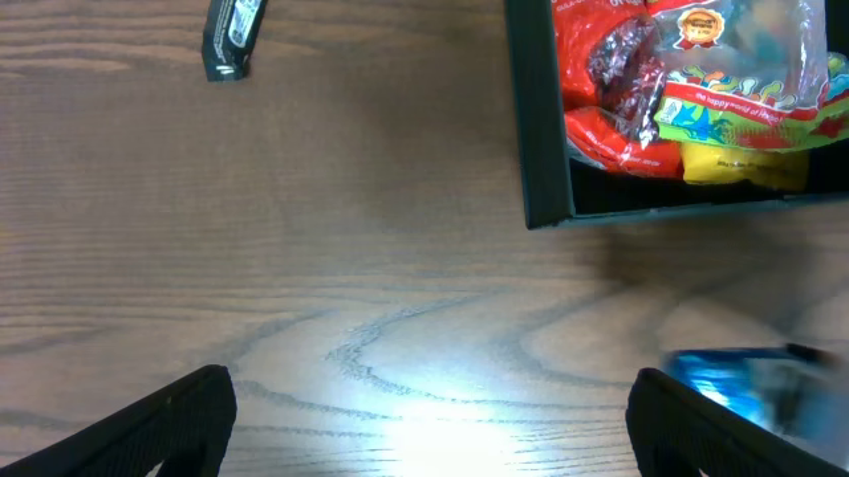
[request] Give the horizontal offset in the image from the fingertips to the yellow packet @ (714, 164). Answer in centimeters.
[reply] About 17.4 cm right.
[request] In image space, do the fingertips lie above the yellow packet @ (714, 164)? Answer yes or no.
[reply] No.
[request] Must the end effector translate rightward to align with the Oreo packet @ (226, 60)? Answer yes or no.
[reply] No
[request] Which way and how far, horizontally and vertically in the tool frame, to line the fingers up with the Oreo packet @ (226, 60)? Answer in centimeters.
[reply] It's 13.4 cm left and 5.4 cm up.
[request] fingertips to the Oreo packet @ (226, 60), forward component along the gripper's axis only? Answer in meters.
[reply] I'd say 0.236 m.
